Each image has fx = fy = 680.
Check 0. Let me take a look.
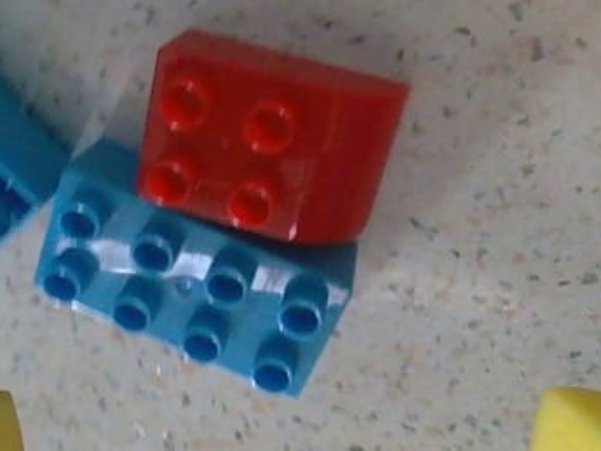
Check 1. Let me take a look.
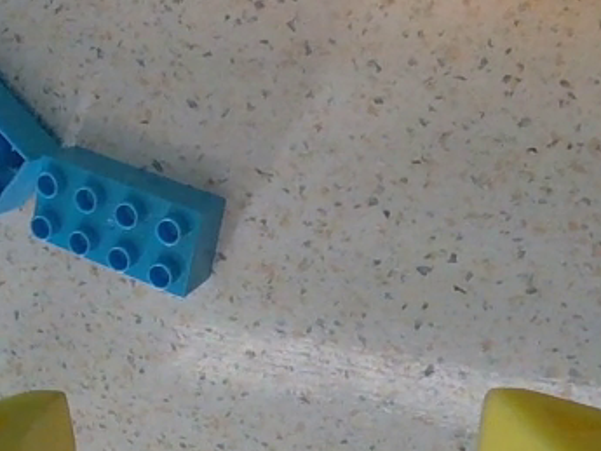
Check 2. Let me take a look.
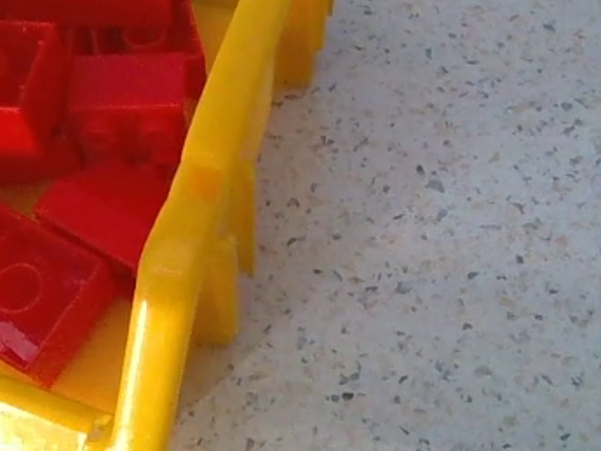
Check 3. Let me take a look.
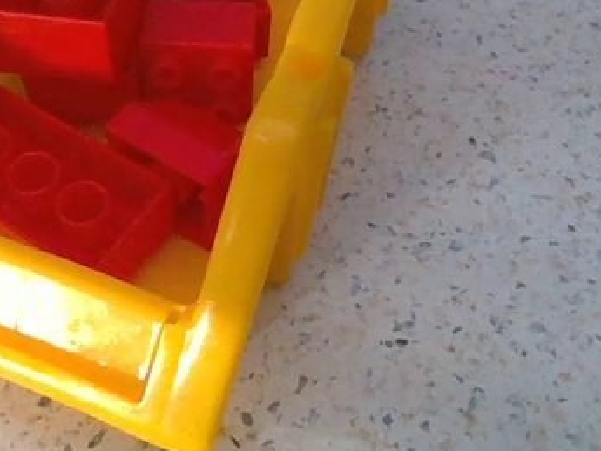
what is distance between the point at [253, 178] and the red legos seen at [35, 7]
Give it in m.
Close to 0.09 m.
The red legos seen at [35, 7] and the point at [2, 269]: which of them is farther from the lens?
It's the red legos seen at [35, 7].
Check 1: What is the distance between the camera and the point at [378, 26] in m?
It's 0.20 m away.
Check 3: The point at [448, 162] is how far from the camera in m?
Maybe 0.21 m.
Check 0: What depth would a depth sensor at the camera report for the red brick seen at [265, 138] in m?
Roughly 0.12 m from the viewpoint.
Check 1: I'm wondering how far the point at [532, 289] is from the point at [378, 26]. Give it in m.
That's roughly 0.09 m.
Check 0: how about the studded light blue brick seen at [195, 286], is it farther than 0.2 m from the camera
no
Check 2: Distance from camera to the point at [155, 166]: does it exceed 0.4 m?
no
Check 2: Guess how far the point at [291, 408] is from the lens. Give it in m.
0.18 m, roughly.
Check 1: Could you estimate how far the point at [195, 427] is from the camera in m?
Estimated at 0.26 m.
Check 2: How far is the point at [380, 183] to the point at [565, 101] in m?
~0.07 m
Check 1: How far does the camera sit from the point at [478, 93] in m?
Around 0.20 m.
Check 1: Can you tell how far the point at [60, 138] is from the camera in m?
I'd say 0.25 m.
